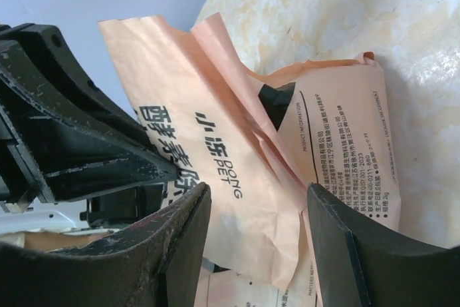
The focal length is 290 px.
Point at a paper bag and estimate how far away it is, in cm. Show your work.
Location: (186, 104)
Endpoints: (121, 20), (290, 280)
Apparent span = sqrt((290 - 121)**2 + (280 - 20)**2) = 310 px
True span ~ 17.5 cm
Distance from the camera = focal length * true span / apparent span = 290 * 17.5 / 310 = 16.4 cm
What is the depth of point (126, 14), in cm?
52.9
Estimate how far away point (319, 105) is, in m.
0.161
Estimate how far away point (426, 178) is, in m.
0.196
